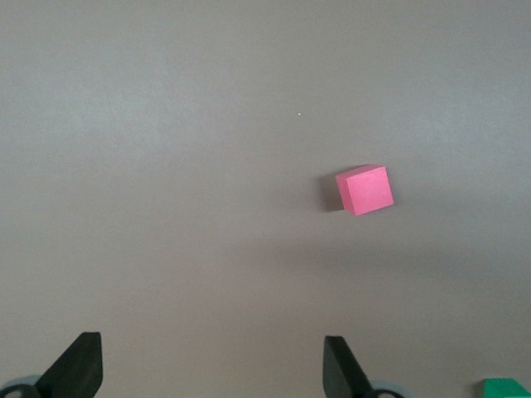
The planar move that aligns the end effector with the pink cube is 19.8 cm right and 6.9 cm up.
